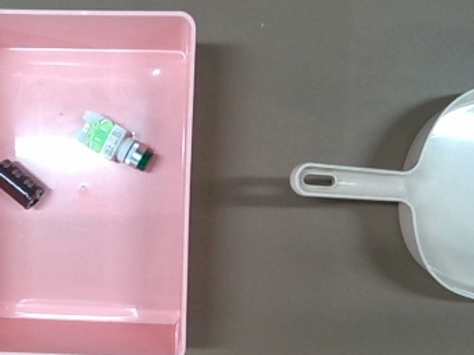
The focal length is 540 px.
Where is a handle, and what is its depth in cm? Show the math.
Pixel: (365, 189)
Edge pixels: (291, 179), (405, 185)
Span in the image = sqrt((405 - 291)^2 + (185 - 179)^2) = 114 px
Real span: about 11.7 cm
Depth = focal length * real span / span in the image = 540 * 11.7 / 114 = 55.4 cm
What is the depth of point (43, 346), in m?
0.532
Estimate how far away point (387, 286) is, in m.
0.595
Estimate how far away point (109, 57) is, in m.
0.568
